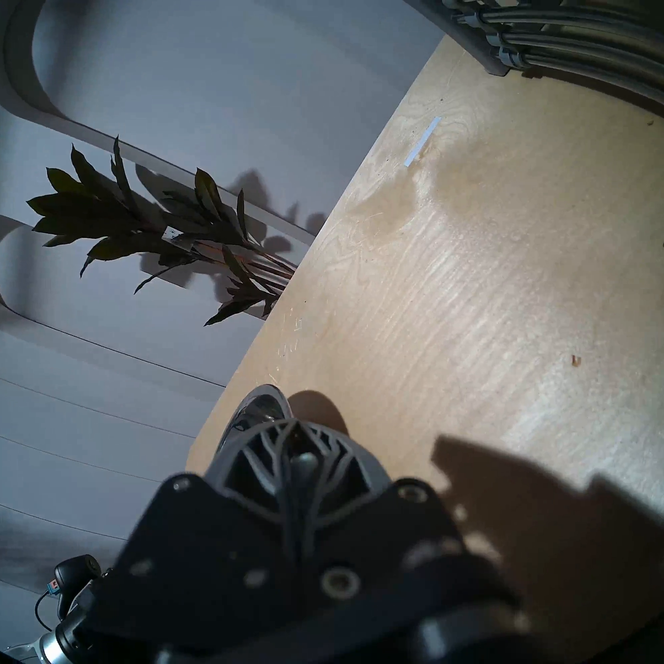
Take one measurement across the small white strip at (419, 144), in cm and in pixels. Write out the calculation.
Actual size ≈ 4.5 cm
Edges: (405, 165), (439, 116)
Size in the image = √((439 - 405)² + (165 - 116)²) = 60 px
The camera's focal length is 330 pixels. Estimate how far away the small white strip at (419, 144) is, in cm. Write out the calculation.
Distance = focal length · actual size / size in the image = 330 · 4.5 / 60 = 24.8 cm
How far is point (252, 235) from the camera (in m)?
1.529
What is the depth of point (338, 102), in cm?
134.0
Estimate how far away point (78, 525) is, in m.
1.615
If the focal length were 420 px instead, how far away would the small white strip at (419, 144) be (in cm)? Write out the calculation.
Distance = focal length · actual size / size in the image = 420 · 4.5 / 60 = 31.5 cm
